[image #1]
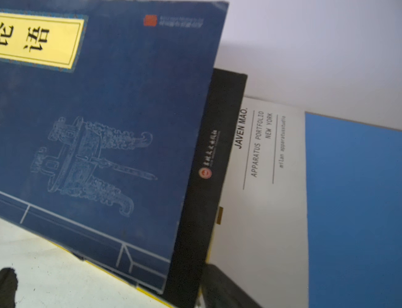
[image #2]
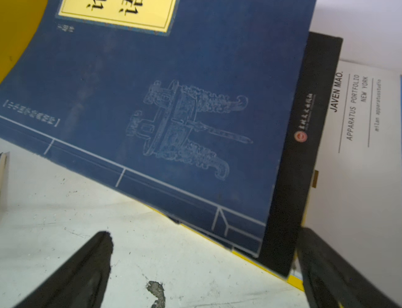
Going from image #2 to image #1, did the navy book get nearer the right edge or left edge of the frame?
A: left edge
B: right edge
A
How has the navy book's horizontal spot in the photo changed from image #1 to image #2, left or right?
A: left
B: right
B
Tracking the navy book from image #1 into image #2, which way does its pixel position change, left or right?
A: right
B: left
A
